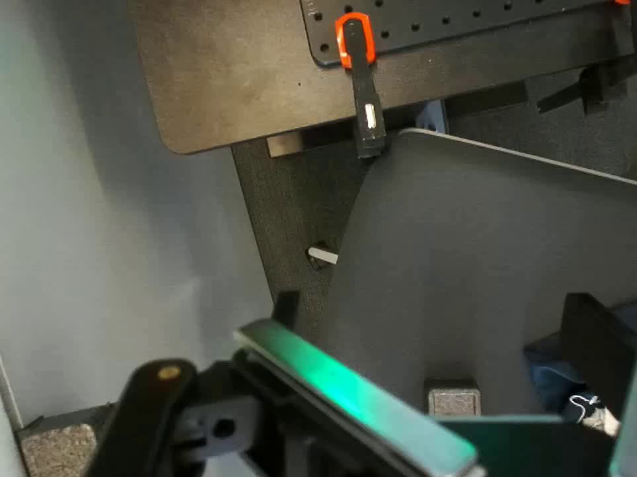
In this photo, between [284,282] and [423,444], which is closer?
[423,444]

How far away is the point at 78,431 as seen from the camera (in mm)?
321

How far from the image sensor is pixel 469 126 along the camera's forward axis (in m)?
1.256

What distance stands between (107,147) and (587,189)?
1.711 feet

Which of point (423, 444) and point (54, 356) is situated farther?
point (54, 356)

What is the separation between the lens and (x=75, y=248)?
1.536 ft

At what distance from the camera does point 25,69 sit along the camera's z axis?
46.2cm

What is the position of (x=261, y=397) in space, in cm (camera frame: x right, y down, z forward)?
(-1.2, 3.4, 10.3)

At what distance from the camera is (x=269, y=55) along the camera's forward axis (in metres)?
0.461

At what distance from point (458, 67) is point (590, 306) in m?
0.352

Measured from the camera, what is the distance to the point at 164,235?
0.689 metres

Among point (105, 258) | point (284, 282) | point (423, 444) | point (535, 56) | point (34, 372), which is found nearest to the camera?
point (423, 444)

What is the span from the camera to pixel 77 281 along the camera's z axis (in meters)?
0.455

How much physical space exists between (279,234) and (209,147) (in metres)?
0.824

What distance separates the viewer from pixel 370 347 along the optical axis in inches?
18.97

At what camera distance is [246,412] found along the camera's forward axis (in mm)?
109

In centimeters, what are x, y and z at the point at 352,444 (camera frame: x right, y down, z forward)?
(0.6, 3.4, 8.1)

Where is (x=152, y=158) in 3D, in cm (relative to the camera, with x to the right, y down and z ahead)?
(-24.0, -11.6, 72.1)

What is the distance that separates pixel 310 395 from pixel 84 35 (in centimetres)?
65.0

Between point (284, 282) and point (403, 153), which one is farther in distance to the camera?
point (284, 282)

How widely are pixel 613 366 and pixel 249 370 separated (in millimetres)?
98

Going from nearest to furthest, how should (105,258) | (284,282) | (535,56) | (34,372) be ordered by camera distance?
(34,372) < (535,56) < (105,258) < (284,282)
